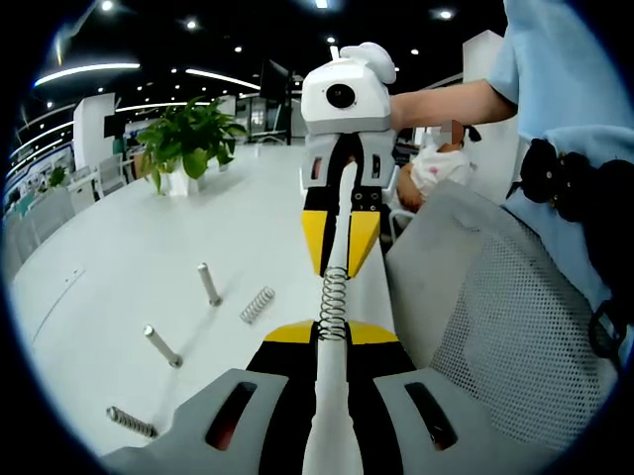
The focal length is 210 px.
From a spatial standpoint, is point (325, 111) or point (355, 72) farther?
point (325, 111)

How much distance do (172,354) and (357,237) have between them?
0.668ft

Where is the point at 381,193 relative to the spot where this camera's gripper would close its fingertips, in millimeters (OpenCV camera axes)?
(39, -87, 38)

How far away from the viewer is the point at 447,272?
0.21 m

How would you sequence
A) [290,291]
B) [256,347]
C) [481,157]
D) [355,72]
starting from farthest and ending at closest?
[481,157] → [290,291] → [256,347] → [355,72]

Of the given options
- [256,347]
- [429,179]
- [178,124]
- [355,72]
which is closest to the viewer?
[355,72]

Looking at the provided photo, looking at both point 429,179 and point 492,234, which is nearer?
point 492,234

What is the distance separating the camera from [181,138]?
0.42 meters

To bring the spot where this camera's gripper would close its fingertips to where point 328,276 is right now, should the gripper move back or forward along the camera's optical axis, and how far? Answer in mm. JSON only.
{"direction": "forward", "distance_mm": 27}

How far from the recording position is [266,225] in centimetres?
40.6

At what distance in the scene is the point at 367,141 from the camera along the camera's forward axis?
6.66 inches

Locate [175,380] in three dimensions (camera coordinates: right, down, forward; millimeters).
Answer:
(-144, 144, 122)

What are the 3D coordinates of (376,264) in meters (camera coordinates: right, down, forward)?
(0.079, 0.052, 0.313)

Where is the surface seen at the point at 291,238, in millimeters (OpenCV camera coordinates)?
(-59, 14, 365)

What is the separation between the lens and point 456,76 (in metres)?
2.42

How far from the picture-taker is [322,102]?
0.15 meters

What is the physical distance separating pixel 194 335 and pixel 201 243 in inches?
7.79

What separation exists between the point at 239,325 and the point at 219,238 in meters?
0.20

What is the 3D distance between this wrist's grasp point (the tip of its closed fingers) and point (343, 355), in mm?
92

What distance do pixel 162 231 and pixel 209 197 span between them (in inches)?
7.98

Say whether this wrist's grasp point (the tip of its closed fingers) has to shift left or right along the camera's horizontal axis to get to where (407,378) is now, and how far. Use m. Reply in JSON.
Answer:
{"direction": "right", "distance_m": 0.024}

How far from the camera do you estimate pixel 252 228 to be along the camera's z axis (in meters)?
0.39

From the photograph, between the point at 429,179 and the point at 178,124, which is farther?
the point at 429,179

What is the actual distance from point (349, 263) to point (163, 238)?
39.1 centimetres

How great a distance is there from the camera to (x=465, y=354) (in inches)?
5.61

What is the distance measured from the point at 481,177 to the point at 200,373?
1683 millimetres

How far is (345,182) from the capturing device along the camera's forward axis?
70.6cm
